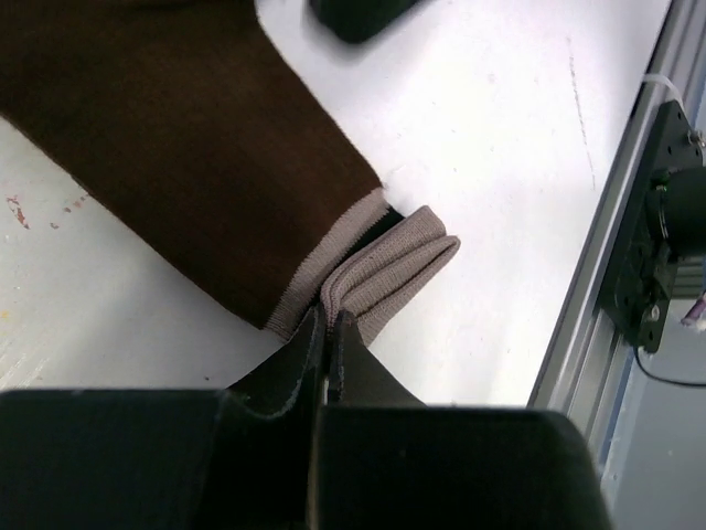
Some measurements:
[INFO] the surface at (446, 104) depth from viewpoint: 8.2 inches
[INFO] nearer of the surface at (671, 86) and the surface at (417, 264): the surface at (417, 264)
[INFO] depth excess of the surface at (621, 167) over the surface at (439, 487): 10.9 inches
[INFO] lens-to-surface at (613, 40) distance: 12.3 inches
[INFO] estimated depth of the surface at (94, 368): 4.7 inches
